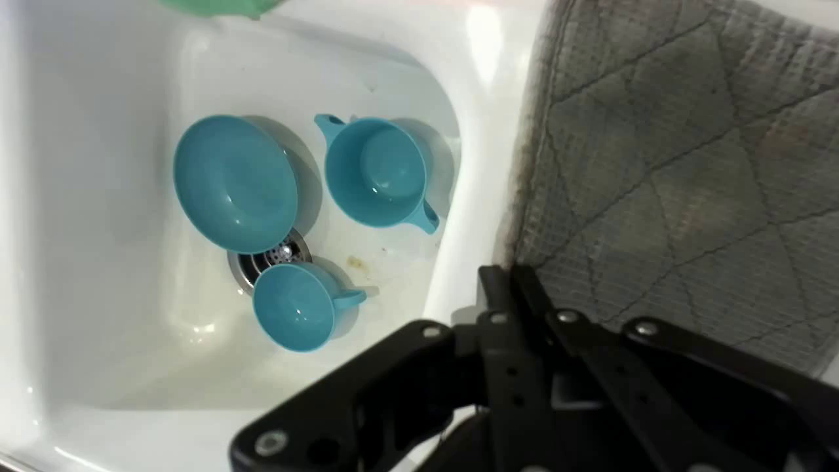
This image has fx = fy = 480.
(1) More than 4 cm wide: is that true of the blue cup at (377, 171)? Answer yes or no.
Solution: yes
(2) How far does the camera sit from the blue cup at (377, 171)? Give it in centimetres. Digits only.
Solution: 46.3
